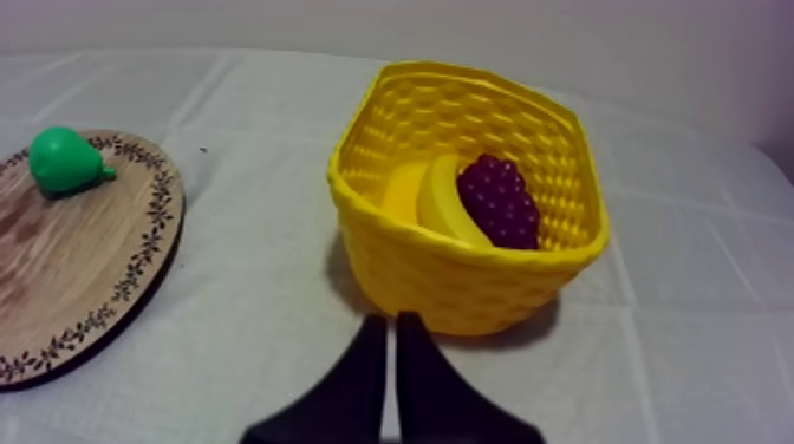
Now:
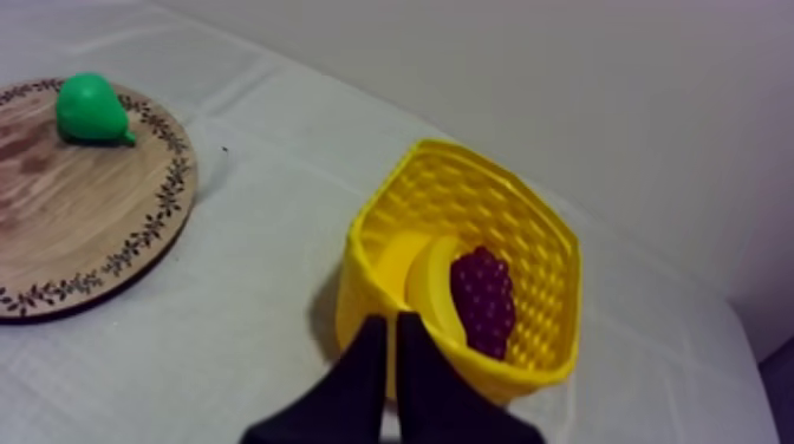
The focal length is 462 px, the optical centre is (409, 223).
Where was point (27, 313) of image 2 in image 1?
[52, 366]
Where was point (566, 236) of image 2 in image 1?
[562, 115]
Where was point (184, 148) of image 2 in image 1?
[163, 161]
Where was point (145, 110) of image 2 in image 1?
[117, 142]
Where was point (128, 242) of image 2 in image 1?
[130, 266]
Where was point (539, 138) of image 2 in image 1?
[511, 39]
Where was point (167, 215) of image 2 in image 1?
[161, 227]
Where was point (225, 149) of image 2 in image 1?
[203, 150]
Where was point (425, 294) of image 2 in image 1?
[437, 214]
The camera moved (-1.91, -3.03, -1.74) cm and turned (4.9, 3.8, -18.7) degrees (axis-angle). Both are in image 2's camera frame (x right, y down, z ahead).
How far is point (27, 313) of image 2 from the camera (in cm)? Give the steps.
Same point in image 1: (52, 366)
Lens distortion: too large to triangulate
Depth ≈ 22.4 cm
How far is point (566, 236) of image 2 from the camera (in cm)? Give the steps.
Same point in image 1: (562, 115)
Lens distortion: too large to triangulate
Depth ≈ 41.4 cm
